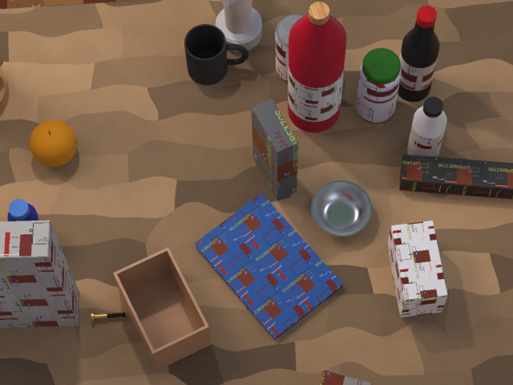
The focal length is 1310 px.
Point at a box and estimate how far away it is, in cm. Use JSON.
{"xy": [274, 149], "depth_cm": 196.6}
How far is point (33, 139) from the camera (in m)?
2.112
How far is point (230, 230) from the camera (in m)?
2.093
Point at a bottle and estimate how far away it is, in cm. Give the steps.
Position in the image: (427, 128)
Endpoints: (412, 123), (444, 130)
Apparent span = √((444 - 412)² + (130 - 123)²) = 33 px
Physical span ≈ 5.1 cm
Distance = focal length × physical span / apparent span = 1310 × 5.1 / 33 = 202.5 cm
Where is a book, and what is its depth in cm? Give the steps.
Position in the image: (268, 265)
Endpoints: (228, 218), (308, 312)
Apparent span = √((308 - 228)² + (312 - 218)²) = 123 px
Physical span ≈ 20.3 cm
Distance = focal length × physical span / apparent span = 1310 × 20.3 / 123 = 216.2 cm
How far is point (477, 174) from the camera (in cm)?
209.7
